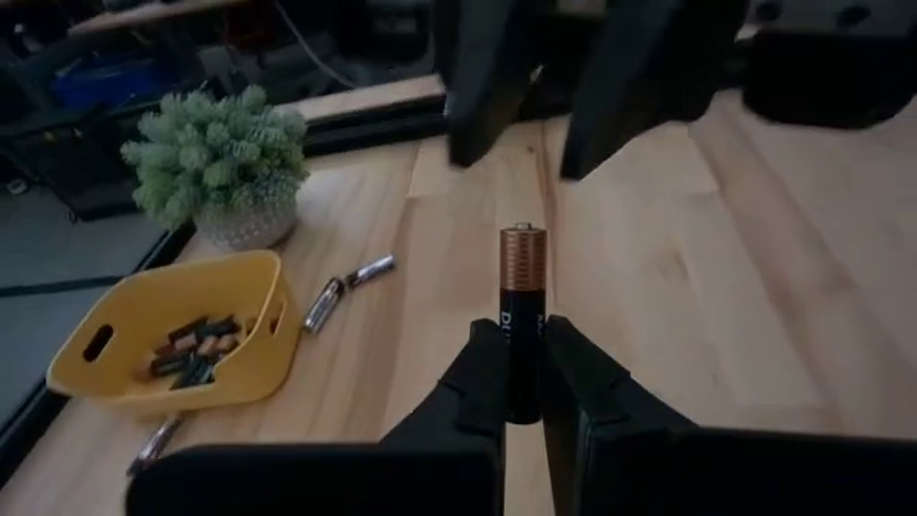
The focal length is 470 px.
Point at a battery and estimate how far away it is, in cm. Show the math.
Position in the image: (523, 238)
Endpoints: (520, 423), (524, 223)
Size in the image = sqrt((524 - 520)^2 + (423 - 223)^2) = 200 px
True size: about 4.1 cm
Distance = focal length * true size / size in the image = 470 * 4.1 / 200 = 9.6 cm
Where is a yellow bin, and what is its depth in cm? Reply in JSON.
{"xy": [234, 285], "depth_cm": 36.4}
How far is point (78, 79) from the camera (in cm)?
252.9
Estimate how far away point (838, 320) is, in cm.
26.8
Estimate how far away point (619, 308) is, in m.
0.310
